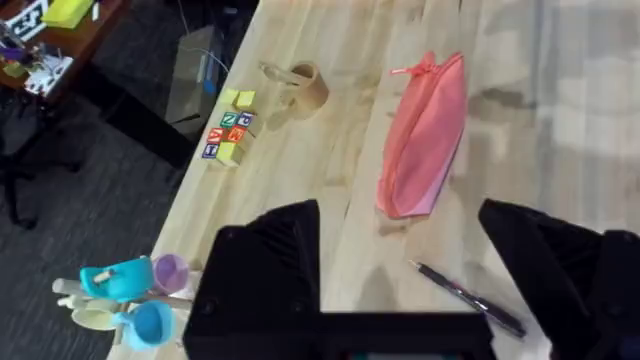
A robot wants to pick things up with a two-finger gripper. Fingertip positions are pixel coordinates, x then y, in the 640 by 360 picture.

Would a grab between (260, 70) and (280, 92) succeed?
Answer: Yes

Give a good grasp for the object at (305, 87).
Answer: [[258, 72], [282, 90]]

